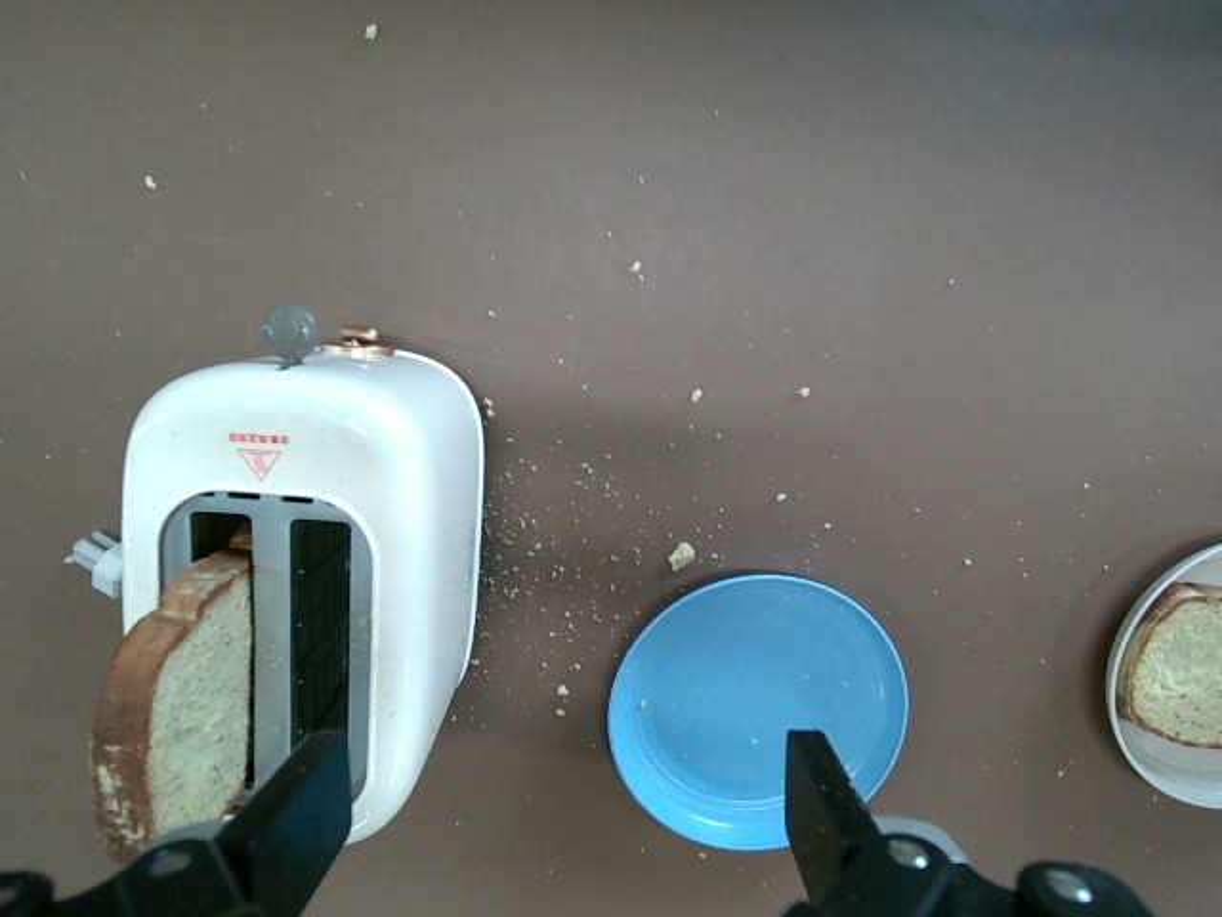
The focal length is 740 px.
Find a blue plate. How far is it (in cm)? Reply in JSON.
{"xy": [757, 658], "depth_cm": 49.5}
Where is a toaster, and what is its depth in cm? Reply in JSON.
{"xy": [340, 449], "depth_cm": 30.2}
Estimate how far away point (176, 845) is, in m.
0.11
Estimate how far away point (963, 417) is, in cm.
47.5
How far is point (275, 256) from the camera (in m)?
0.44
